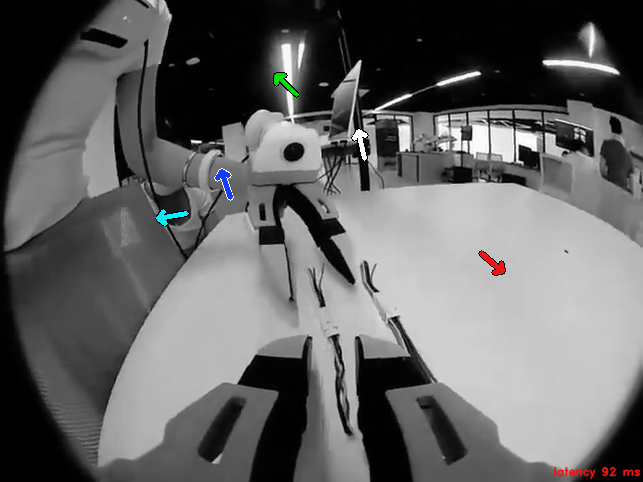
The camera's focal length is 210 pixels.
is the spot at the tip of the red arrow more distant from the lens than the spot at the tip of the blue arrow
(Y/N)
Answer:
N.
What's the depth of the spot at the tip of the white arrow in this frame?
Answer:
64 cm.
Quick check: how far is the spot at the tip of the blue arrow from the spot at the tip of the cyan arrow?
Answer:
16 cm.
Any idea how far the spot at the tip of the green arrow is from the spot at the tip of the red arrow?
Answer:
445 cm.
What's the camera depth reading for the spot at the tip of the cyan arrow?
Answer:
28 cm.
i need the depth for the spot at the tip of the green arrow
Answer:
298 cm.
